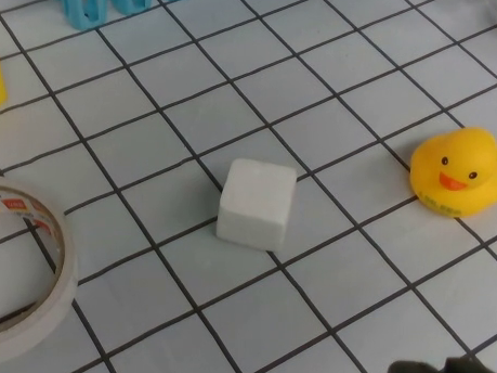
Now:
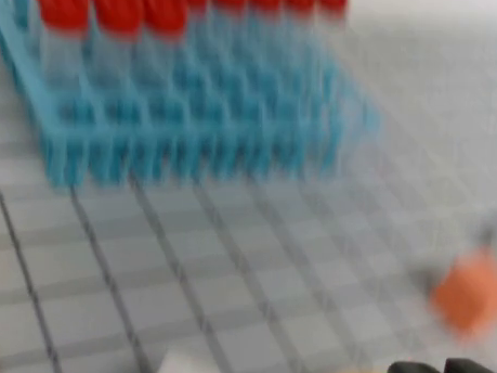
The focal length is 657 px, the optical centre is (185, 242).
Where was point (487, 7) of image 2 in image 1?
out of view
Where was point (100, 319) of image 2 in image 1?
[156, 144]
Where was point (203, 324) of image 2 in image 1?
[265, 121]
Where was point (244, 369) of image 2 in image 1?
[319, 153]
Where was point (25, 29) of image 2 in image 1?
out of view
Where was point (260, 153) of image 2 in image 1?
out of view
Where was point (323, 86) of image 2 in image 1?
out of view
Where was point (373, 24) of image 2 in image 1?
out of view
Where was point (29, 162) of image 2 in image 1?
[43, 8]
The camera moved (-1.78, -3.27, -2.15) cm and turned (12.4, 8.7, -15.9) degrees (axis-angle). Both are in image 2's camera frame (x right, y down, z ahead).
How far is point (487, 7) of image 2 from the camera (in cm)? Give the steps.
Match in image 1: out of view, so can't triangulate
Depth ≈ 86.7 cm
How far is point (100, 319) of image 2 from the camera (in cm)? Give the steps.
Match in image 1: (156, 144)
Lens distortion: small
Corrected for the turn = (156, 144) rotated by (-12.4, -8.7, 15.9) degrees = (65, 267)
Parallax in y = 267 - 319 = -52 px
Pixels from centre = 267 - 242 = 25 px
Depth = (focal length × move down - pixels from centre × move ahead) / parallax = (657 × (-3.27) - 25 × (-2.15)) / (-52) = (-2148.39 - (-53.75)) / (-52) = -2094.64 / (-52) = 40.3 cm
